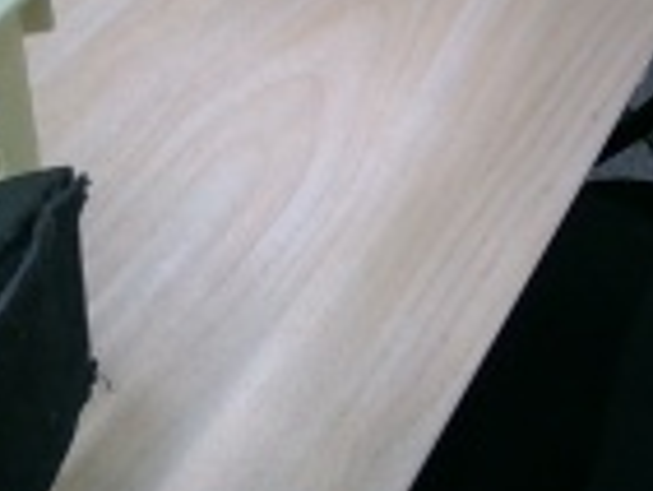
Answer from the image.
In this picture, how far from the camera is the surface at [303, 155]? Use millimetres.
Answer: Approx. 216 mm.
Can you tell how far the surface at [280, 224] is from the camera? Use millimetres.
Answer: Approx. 206 mm.
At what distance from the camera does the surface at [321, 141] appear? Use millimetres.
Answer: Approx. 219 mm.
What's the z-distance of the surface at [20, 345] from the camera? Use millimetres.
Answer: Approx. 83 mm.
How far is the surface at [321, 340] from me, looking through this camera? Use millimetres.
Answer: Approx. 194 mm.
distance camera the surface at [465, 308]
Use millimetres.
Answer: Approx. 201 mm.
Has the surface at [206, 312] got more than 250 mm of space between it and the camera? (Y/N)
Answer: N.
